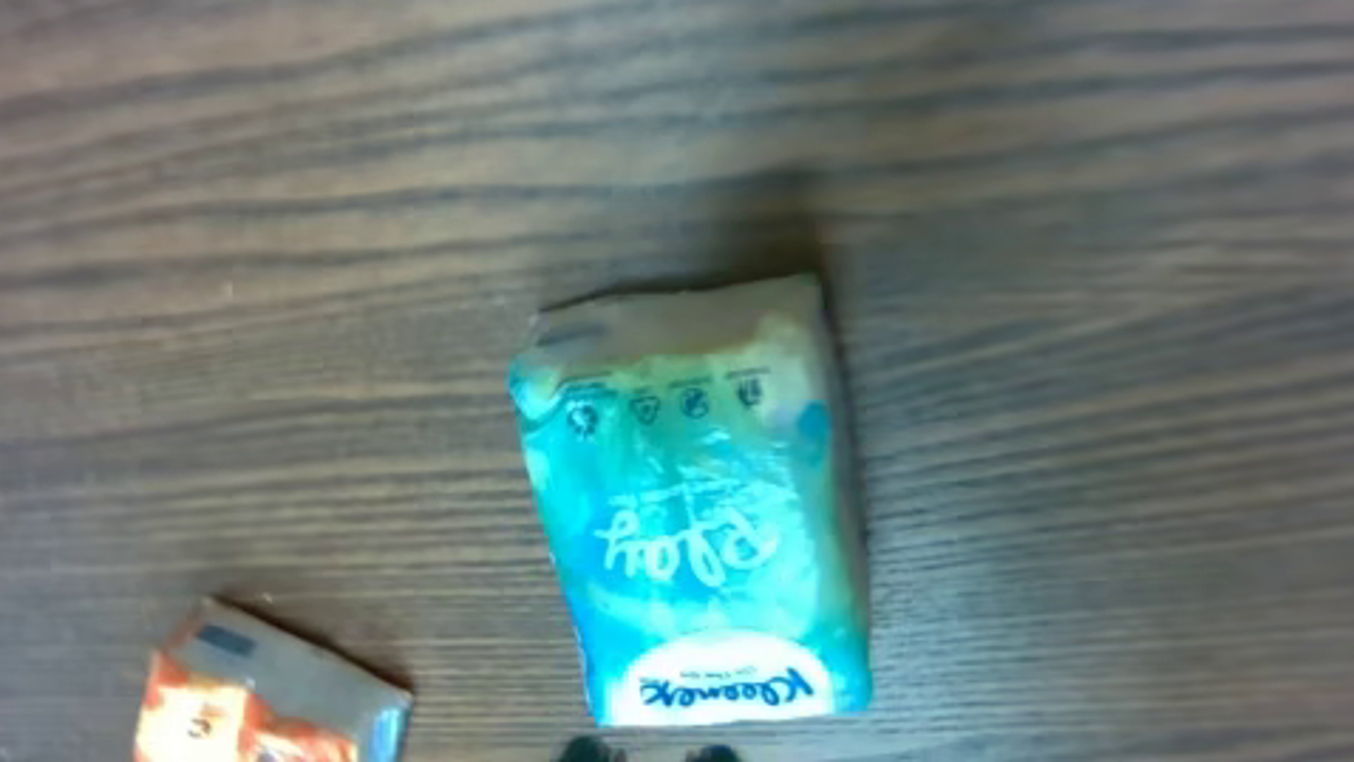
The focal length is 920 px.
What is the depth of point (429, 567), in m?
0.195
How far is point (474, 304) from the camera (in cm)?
16.6
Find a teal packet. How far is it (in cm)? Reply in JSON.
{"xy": [675, 389], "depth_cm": 13.4}
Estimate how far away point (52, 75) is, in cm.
15.9
